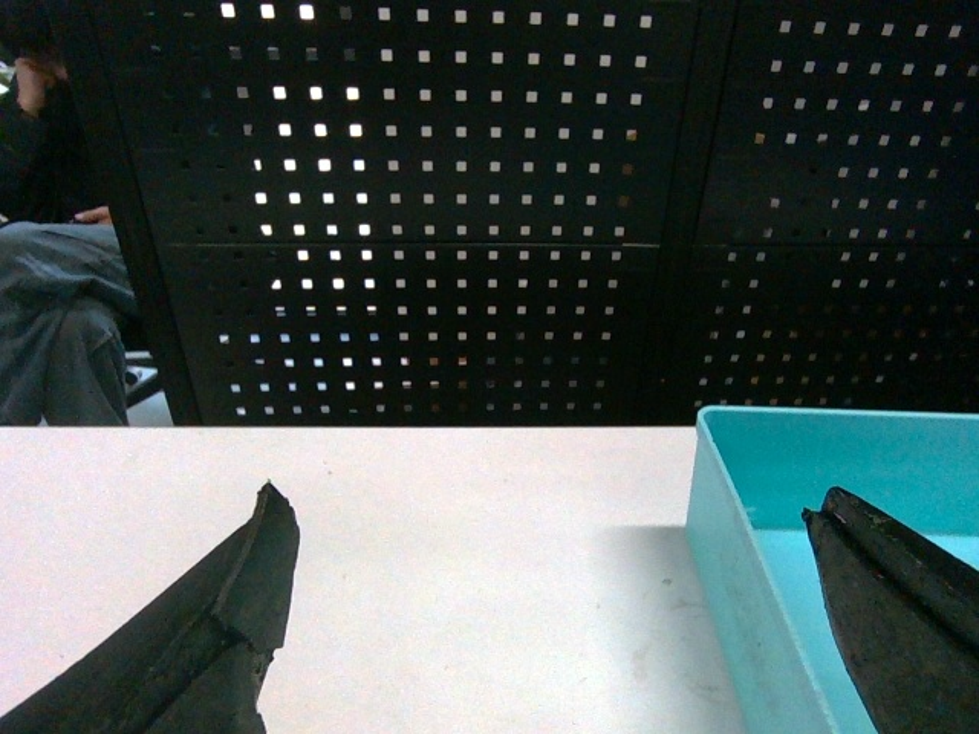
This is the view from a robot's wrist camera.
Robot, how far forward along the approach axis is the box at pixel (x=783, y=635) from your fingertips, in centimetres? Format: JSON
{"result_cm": 10.1}
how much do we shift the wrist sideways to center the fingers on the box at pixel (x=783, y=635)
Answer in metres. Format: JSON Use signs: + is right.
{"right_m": 0.116}
